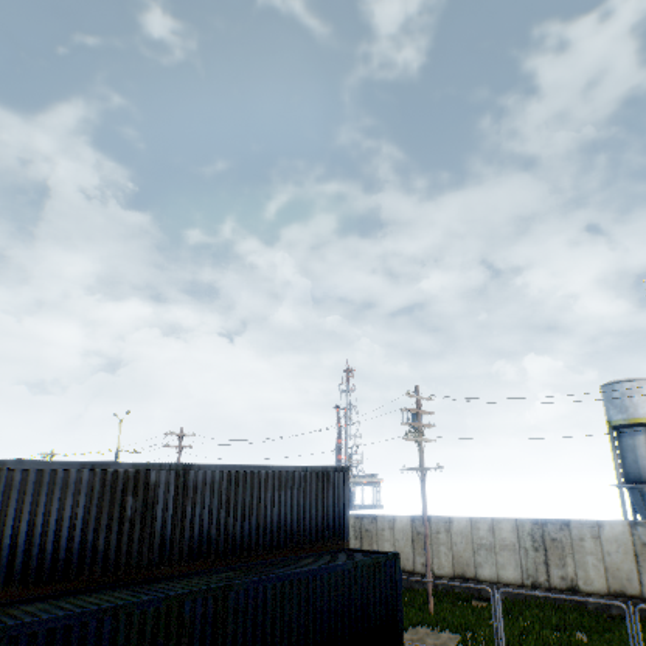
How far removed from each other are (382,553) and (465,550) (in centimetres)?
921

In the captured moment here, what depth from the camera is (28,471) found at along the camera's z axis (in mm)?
12177

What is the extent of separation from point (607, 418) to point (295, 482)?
1182 inches

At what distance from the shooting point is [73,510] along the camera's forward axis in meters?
12.6

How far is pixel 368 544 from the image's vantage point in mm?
28457

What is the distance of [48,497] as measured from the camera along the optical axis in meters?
12.3

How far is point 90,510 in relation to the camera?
12878mm

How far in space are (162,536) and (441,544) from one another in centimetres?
1648

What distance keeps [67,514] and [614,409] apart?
122ft

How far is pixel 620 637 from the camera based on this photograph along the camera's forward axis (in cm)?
1624

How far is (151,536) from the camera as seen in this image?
13780mm

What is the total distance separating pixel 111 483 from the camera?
13365 millimetres

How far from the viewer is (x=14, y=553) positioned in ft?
38.1

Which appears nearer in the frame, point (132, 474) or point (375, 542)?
point (132, 474)

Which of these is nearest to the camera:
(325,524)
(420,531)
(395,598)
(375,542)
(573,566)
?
(395,598)

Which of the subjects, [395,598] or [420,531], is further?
[420,531]

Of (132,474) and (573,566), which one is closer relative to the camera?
(132,474)

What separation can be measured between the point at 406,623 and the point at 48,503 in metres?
13.9

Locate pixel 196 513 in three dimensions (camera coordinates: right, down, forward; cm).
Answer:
(-368, 566, 1481)

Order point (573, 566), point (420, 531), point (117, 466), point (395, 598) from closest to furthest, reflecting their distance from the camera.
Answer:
point (117, 466) → point (395, 598) → point (573, 566) → point (420, 531)

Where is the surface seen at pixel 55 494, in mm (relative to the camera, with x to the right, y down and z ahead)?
(-6432, 4203, 12423)

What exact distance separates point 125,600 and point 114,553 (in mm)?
1835

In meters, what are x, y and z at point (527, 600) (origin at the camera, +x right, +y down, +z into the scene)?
(8.99, 12.20, 20.83)
